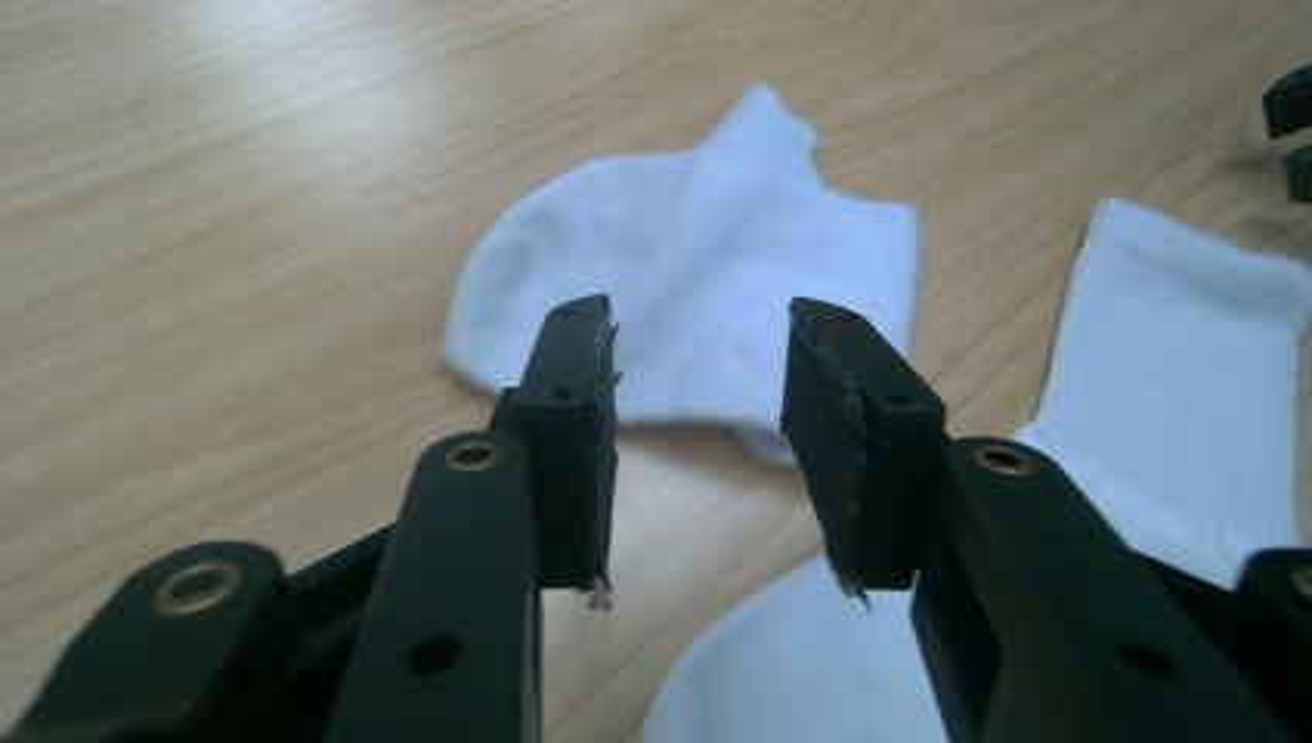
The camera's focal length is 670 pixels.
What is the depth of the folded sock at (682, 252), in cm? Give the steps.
Physical span ≈ 11.7 cm
Edge pixels: (510, 209), (909, 309)
Span in pixels = √((909 - 510)² + (309 - 209)²) = 411 px
Depth = focal length · physical span / span in pixels = 670 · 11.7 / 411 = 19.1 cm
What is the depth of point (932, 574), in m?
0.080
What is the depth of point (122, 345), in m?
0.177
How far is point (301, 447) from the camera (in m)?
0.168
